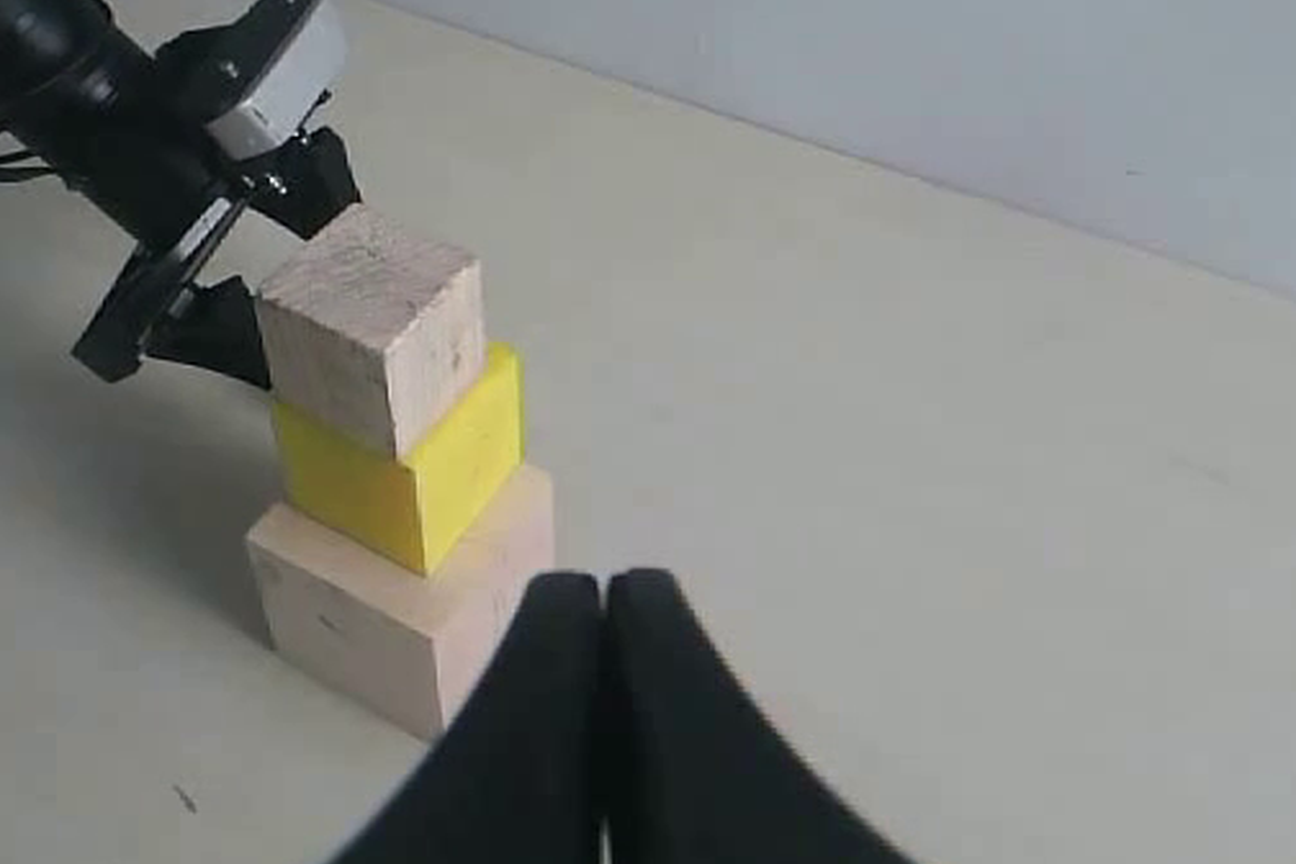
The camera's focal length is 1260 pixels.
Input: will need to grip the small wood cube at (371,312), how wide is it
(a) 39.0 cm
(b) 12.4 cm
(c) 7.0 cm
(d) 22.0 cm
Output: c
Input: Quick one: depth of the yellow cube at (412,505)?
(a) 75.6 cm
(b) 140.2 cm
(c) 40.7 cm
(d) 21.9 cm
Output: c
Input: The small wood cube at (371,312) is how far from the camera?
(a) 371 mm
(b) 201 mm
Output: a
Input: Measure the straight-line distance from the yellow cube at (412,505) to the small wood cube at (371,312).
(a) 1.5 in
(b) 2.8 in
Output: b
